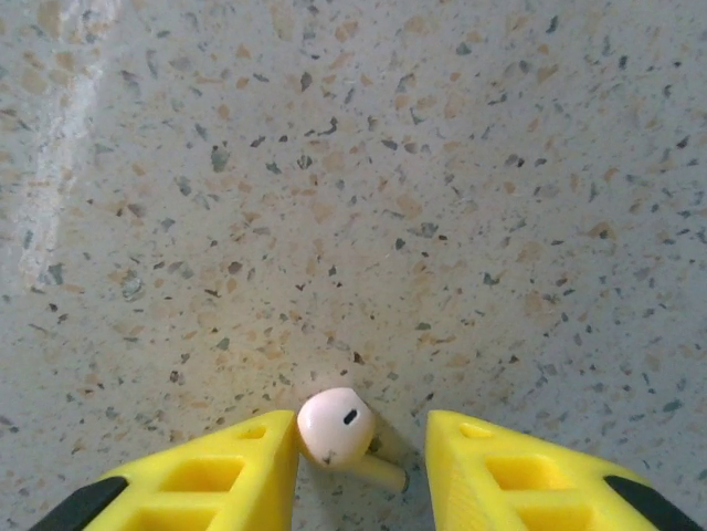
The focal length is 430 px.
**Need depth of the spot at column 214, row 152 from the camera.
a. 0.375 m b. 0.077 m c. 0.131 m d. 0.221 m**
b

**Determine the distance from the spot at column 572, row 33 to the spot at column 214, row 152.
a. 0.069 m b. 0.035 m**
a

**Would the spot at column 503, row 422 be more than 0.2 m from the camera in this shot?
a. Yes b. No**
b

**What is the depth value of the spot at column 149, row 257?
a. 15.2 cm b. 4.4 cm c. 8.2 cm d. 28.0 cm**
c

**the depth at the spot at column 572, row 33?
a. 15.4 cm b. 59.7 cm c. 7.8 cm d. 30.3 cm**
c

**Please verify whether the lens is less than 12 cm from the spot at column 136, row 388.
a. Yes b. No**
a

